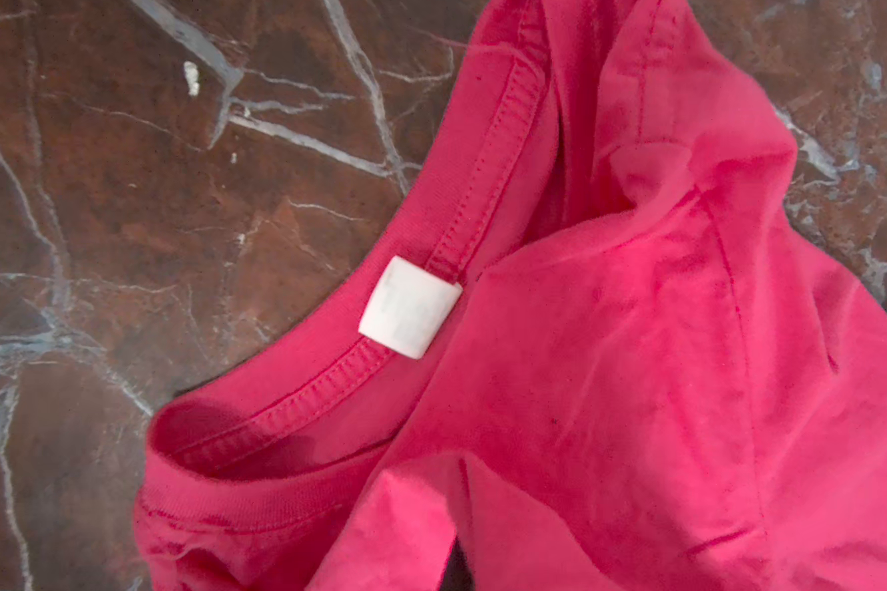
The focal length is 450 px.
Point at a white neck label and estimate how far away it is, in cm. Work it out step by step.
Location: (412, 299)
Opposite edges: (389, 347), (427, 272)
Size in the image = sqrt((427 - 389)**2 + (347 - 272)**2) = 84 px
Actual size ~ 2.6 cm
Distance = focal length * actual size / size in the image = 450 * 2.6 / 84 = 13.9 cm
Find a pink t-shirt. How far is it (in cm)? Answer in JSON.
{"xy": [705, 472], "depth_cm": 16.5}
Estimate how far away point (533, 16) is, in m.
0.14
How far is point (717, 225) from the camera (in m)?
0.15
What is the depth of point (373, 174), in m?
0.14
